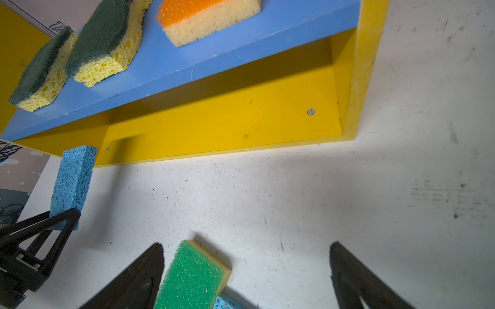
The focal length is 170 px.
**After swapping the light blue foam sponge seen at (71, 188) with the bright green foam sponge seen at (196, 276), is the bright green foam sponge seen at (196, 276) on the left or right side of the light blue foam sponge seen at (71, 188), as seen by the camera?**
left

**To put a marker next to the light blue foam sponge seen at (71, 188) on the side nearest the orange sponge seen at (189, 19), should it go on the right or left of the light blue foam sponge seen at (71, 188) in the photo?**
right

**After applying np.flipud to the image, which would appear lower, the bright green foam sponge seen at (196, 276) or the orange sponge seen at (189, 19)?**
the orange sponge

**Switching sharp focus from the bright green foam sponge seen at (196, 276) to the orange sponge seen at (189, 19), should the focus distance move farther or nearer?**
nearer

